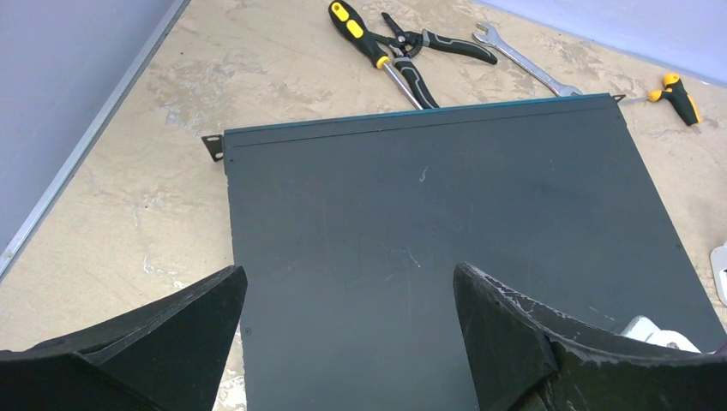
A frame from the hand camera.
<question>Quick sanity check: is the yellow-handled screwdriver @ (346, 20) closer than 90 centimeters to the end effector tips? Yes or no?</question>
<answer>Yes</answer>
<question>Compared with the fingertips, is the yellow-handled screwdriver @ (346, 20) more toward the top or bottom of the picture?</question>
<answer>Top</answer>
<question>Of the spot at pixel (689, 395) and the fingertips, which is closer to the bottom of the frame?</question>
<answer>The spot at pixel (689, 395)</answer>
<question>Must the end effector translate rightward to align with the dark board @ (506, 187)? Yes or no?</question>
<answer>Yes</answer>
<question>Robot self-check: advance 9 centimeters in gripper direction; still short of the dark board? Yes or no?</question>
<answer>Yes</answer>
